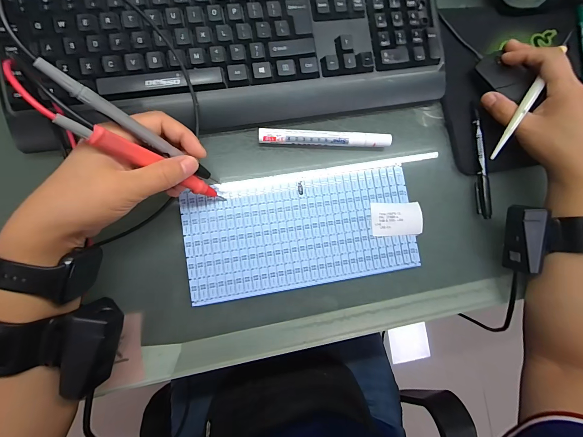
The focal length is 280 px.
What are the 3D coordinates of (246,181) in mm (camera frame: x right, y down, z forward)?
(-47, -38, 293)

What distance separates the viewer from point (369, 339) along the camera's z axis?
51.8 centimetres

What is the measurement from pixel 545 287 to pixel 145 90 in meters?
0.447

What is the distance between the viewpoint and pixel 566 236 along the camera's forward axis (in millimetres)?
285

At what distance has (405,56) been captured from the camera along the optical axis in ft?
0.980

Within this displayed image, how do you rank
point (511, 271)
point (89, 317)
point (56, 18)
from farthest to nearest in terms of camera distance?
1. point (511, 271)
2. point (56, 18)
3. point (89, 317)

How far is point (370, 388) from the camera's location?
1.573 feet

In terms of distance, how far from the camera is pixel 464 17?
13.64 inches

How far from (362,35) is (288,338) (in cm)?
32.6

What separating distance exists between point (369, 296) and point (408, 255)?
0.062 m

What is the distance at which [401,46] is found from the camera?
0.298 meters

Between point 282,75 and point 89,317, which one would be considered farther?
point 282,75

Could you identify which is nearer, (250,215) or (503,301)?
(250,215)

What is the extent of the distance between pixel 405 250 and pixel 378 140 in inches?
4.83

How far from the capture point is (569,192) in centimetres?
28.5

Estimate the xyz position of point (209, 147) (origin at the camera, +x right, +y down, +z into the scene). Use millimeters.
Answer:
(-85, -73, 289)

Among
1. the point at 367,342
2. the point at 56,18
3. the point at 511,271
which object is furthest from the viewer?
the point at 367,342

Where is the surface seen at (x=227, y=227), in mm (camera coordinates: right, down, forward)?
(-64, 9, 282)

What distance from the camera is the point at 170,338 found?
0.270 meters

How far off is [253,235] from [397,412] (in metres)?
0.453

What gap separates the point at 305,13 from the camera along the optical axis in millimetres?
280

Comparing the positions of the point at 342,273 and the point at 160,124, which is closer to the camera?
the point at 160,124

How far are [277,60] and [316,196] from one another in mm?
142
